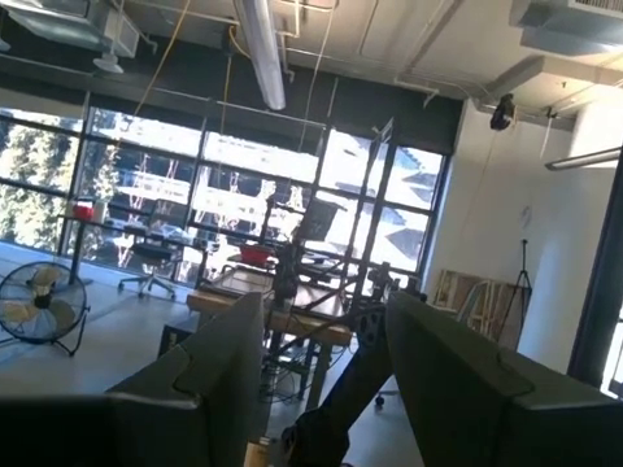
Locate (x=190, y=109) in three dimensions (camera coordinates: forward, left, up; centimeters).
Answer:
(463.9, 135.8, 138.3)

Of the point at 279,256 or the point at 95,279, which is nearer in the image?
the point at 279,256

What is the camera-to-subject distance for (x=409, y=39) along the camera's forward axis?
3867 millimetres

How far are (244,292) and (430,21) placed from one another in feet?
9.297

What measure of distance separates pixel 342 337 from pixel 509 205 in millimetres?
3509

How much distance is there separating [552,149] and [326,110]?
2.474 metres

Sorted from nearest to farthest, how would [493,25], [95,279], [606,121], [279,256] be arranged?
[279,256] → [493,25] → [606,121] → [95,279]

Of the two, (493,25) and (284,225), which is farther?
(284,225)

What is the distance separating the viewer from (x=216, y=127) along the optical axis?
4657mm

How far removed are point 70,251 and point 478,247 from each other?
4.486 meters

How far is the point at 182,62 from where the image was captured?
4636 mm

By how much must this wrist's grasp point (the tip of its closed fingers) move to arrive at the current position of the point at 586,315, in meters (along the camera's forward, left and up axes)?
(0.501, -0.386, -0.098)

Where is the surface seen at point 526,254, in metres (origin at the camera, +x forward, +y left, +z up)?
(4.590, -2.301, -0.231)

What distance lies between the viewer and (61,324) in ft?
9.411

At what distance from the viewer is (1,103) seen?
455.5 cm

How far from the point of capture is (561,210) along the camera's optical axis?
4.427 m

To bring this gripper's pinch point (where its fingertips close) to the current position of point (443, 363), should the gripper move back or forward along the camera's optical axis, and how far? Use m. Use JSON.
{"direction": "back", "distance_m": 0.033}

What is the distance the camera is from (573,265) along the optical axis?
4.143 meters

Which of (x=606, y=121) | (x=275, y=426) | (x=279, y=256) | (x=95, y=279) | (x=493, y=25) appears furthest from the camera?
(x=95, y=279)

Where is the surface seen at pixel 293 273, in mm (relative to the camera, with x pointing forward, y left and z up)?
(2077, 89, -196)

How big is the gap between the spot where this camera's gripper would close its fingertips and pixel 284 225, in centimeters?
452.1

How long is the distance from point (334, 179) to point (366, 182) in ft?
1.183

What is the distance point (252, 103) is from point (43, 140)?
2389 mm

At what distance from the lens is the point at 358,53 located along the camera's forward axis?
430.4 cm

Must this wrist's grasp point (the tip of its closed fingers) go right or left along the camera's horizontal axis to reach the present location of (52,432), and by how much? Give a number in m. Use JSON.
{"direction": "left", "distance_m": 0.027}

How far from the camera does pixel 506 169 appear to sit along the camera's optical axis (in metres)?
4.620

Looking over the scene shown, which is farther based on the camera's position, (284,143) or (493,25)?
(284,143)
